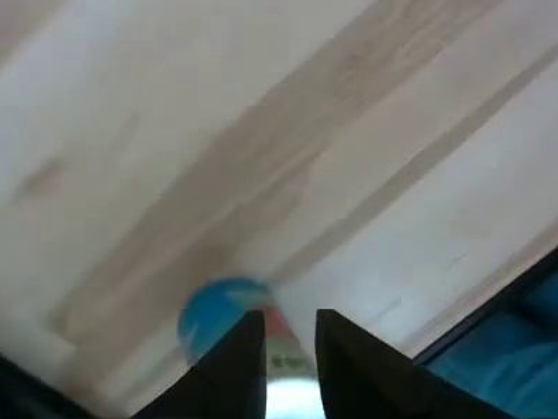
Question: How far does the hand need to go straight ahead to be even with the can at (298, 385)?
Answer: 6.8 centimetres or so.

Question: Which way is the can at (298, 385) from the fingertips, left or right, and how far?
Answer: About 1.1 centimetres right, I think.

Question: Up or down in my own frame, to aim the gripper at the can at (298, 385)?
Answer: Move down.

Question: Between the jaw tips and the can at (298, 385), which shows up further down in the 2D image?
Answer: In the 2D image, the can at (298, 385) appears further down.

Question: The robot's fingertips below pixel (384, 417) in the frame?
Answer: No.

